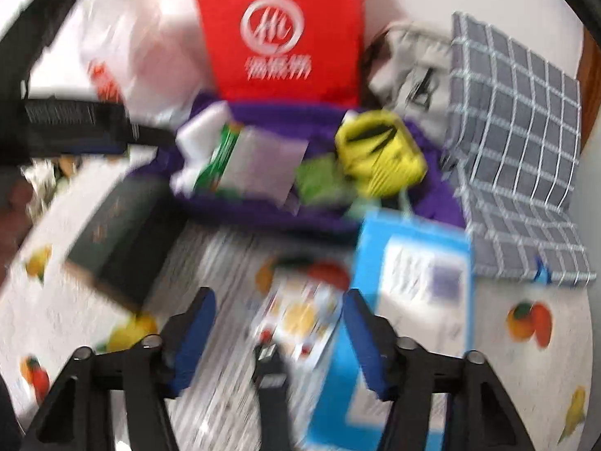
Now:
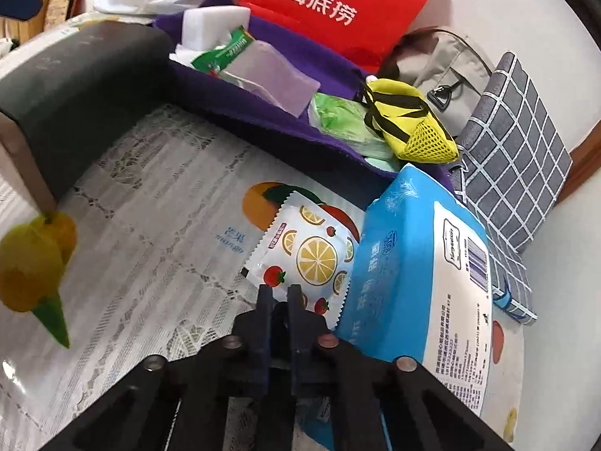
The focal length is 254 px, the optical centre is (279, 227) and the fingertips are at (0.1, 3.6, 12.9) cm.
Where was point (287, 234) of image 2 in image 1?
[275, 304]
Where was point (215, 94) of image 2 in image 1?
[215, 209]
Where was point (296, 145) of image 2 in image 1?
[280, 227]
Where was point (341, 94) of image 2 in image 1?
[327, 143]
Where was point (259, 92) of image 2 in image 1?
[252, 187]
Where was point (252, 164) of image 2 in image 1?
[260, 246]
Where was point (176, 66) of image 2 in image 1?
[182, 201]
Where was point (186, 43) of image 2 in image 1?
[187, 161]
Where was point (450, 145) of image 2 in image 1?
[412, 165]
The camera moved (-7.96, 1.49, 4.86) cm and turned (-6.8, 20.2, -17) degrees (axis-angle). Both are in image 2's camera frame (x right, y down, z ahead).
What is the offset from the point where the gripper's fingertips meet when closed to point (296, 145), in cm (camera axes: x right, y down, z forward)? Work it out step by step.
Match in image 1: (280, 227)
Lens distortion: small
With the camera's turn undone = (280, 227) rotated by (6.8, -20.2, 17) degrees = (192, 182)
Disparity in x = 192 - 296 = -104 px
Pixels from centre = 192 - 279 = -87 px
Depth = (focal length * move right - pixels from centre * move ahead) / disparity = (254 * (-7.96) - (-87) * 4.86) / (-104) = (-2021.84 - (-422.82)) / (-104) = -1599.02 / (-104) = 15.4 cm
Right of the camera ~ 1.1 cm
Down from the camera ~ -5.2 cm
Offset = (right, down, depth) - fingertips = (1.1, -5.2, 15.4) - (0.1, 3.6, 12.9) = (1.0, -8.8, 2.5) cm
Is that point where the fingertips would close? no
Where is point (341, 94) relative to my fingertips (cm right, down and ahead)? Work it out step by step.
Match in image 1: (327, 143)
Lens distortion: large, but it has little effect on this depth
With the camera's turn undone = (327, 143) rotated by (6.8, -20.2, 17) degrees = (266, 116)
Disparity in x = 266 - 341 = -75 px
Pixels from centre = 266 - 279 = -13 px
Depth = (focal length * move right - pixels from centre * move ahead) / disparity = (254 * (-7.96) - (-13) * 4.86) / (-75) = (-2021.84 - (-63.18)) / (-75) = -1958.66 / (-75) = 26.1 cm
Right of the camera ~ 7.3 cm
Down from the camera ~ -15.6 cm
Offset = (right, down, depth) - fingertips = (7.3, -15.6, 26.1) - (0.1, 3.6, 12.9) = (7.2, -19.2, 13.2) cm
Is that point where the fingertips would close? no
